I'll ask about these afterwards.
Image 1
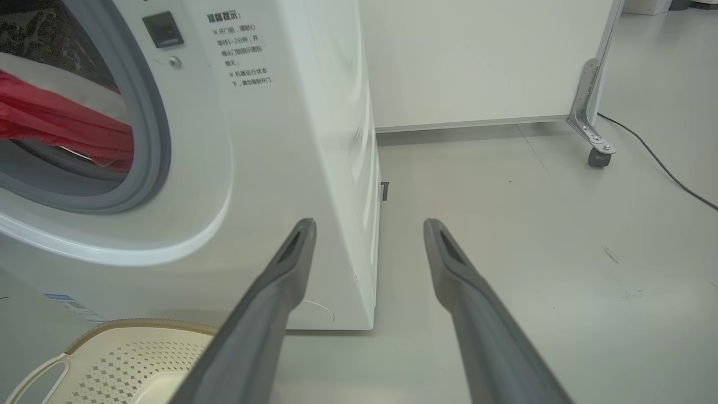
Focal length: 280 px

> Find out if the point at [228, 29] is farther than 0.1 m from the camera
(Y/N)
Y
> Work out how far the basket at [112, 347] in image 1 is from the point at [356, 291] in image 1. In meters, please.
0.365 m
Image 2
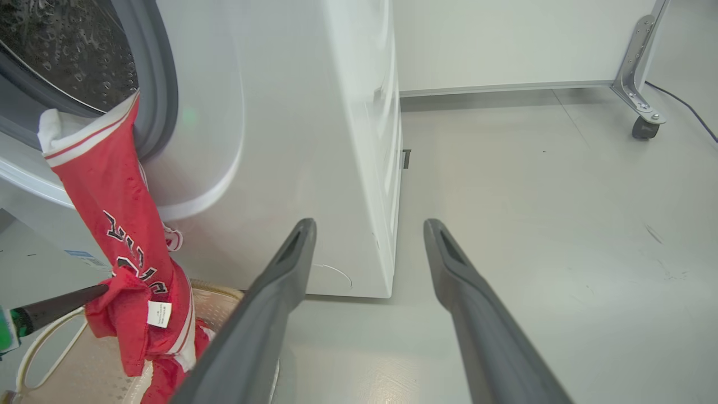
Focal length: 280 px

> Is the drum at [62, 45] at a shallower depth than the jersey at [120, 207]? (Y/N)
N
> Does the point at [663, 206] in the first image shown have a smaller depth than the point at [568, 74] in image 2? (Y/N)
Y
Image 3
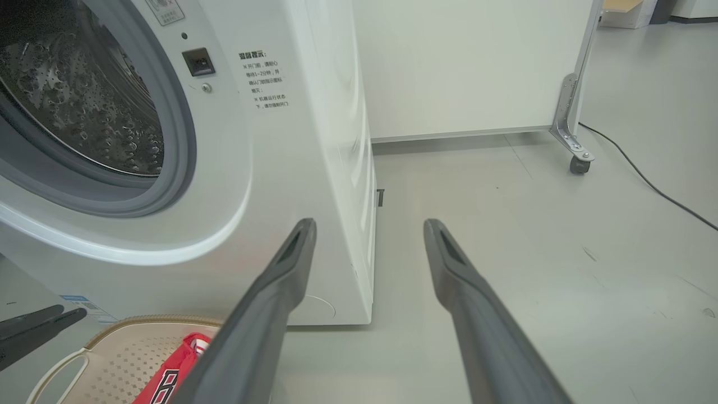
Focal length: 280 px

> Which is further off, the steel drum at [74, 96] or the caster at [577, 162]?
The caster
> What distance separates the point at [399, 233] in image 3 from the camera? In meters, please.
0.666 m
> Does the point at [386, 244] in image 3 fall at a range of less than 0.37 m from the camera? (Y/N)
N
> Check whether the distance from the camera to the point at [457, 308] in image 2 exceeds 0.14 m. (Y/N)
N
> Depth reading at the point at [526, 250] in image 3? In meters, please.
0.572 m
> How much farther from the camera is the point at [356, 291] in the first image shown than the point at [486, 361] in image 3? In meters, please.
0.295 m
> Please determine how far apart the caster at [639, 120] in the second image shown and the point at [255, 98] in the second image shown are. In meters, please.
0.834 m
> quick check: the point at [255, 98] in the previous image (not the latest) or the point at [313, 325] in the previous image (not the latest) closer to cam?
The point at [255, 98] in the previous image (not the latest)
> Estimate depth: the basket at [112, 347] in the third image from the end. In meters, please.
0.388 m
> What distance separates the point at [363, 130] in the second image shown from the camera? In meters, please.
0.247 m
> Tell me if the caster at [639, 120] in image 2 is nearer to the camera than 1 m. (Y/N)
Y
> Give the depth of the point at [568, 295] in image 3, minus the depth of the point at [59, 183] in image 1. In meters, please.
0.176 m
